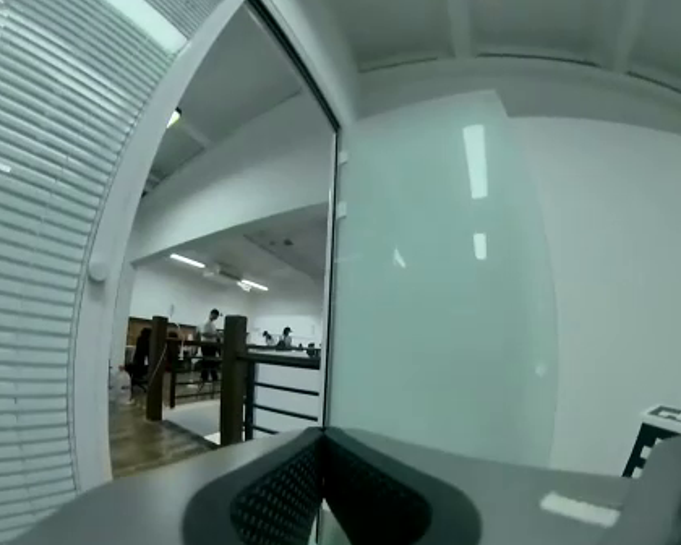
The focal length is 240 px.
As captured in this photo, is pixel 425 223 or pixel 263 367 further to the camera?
pixel 263 367

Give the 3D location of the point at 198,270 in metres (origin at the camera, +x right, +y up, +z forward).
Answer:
(-2.879, 0.110, 4.516)

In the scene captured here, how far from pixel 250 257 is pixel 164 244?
66.16 inches

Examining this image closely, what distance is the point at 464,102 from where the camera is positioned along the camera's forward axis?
44.53 inches

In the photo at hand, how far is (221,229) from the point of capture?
2430 mm

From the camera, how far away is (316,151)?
7.089 ft

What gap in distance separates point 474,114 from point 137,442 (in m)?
3.504

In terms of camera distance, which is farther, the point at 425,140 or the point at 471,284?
the point at 425,140

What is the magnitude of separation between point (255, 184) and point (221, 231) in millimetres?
616

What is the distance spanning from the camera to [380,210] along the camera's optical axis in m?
1.155

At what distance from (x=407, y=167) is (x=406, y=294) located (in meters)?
0.628

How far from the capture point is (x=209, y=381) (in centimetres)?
333.7

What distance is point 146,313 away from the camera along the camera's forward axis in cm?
368.1

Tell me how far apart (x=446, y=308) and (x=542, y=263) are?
415mm

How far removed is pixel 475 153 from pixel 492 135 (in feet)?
0.465

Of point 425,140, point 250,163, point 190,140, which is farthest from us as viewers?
point 190,140

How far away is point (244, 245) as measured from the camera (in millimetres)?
4502

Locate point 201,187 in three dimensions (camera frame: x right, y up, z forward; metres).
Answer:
(-1.797, 1.173, 2.897)

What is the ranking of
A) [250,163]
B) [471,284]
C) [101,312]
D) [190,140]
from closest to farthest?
1. [101,312]
2. [471,284]
3. [250,163]
4. [190,140]

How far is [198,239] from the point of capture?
103.19 inches

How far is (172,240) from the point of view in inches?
112.88

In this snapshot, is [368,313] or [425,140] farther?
[425,140]

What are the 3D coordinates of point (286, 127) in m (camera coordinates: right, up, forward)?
(-0.564, 1.604, 2.479)
